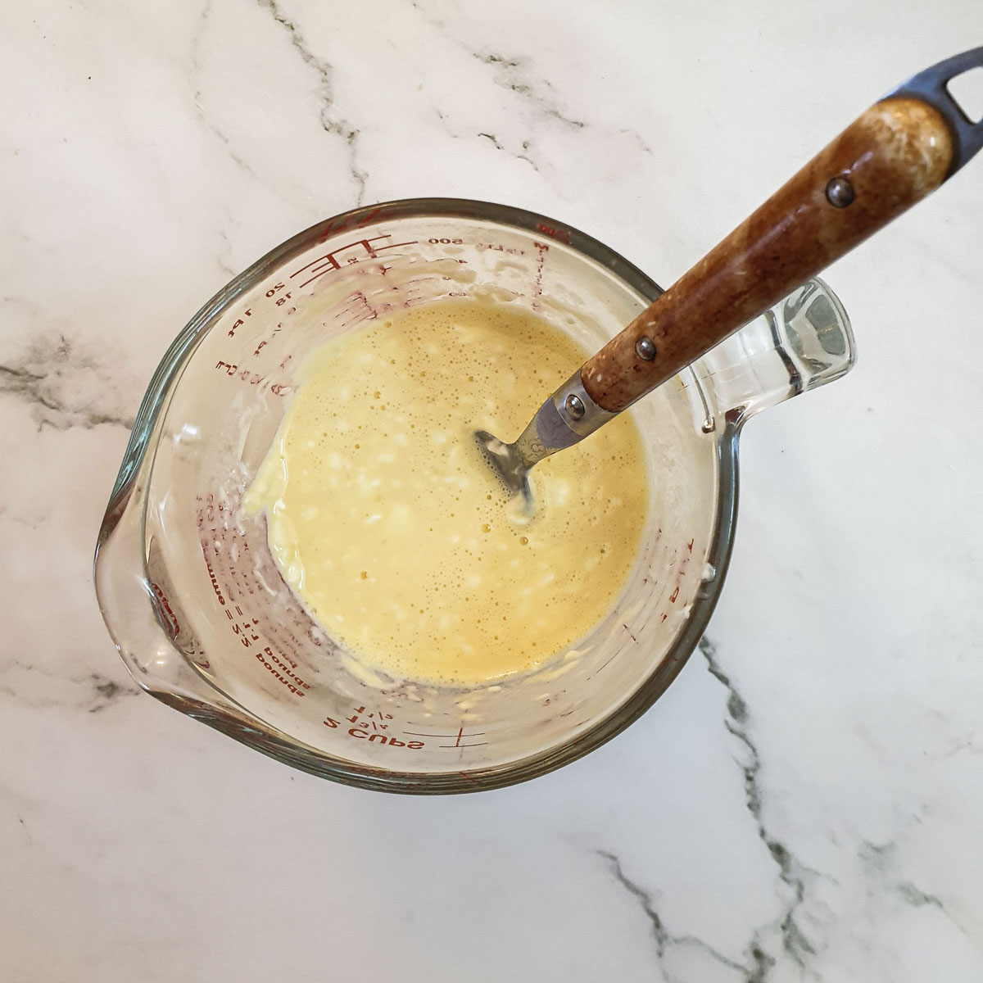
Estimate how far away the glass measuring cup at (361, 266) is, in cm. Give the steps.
Edges: (155, 370), (847, 370)
Physical size ≈ 15.4 cm
Size in the image = 847 - 155 = 692 px
Focal length ≈ 930 px
Depth = focal length · physical size / size in the image = 930 · 15.4 / 692 = 20.7 cm
